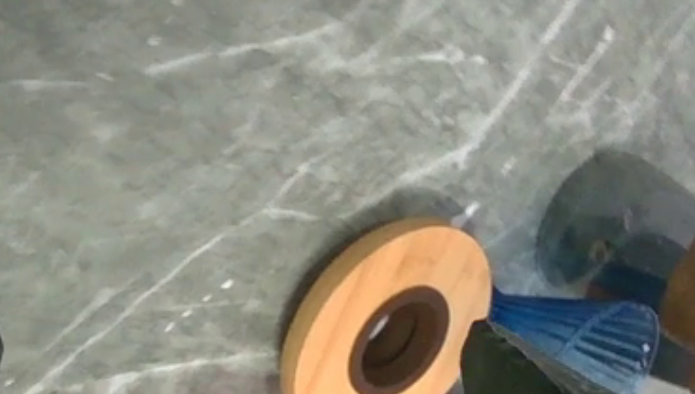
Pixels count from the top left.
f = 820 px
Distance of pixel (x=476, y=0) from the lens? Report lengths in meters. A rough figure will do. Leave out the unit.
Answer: 0.37
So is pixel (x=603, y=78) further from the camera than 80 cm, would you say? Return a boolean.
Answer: false
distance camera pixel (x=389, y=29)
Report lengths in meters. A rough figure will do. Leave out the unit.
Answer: 0.34
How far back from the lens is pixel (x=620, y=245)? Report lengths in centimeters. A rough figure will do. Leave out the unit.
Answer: 45
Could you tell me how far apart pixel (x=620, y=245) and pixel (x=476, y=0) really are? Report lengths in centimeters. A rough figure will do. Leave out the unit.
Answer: 16
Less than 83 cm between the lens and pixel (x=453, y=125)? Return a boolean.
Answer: true
